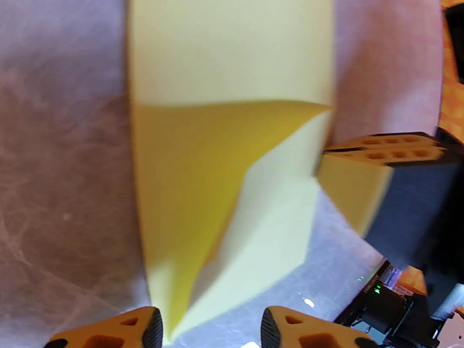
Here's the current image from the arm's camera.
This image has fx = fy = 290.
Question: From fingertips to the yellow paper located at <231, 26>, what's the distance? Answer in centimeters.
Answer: 9 cm

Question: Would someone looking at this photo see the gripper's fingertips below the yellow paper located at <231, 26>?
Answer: yes

